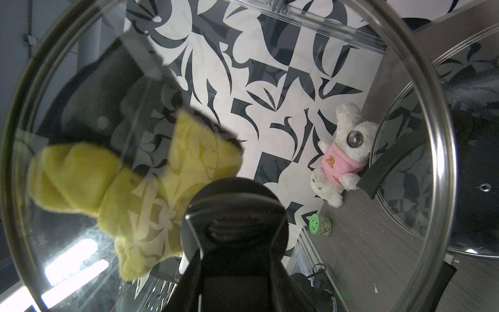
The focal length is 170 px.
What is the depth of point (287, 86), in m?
0.678
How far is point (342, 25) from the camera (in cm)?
59.5
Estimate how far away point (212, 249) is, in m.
0.085
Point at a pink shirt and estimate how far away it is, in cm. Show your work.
Position in the image: (336, 165)
Edge pixels: (331, 182), (346, 156)
Apparent span = √((346 - 331)² + (182 - 156)²) = 30 px
Physical span ≈ 9.3 cm
Depth = focal length · physical span / apparent span = 170 · 9.3 / 30 = 52.7 cm
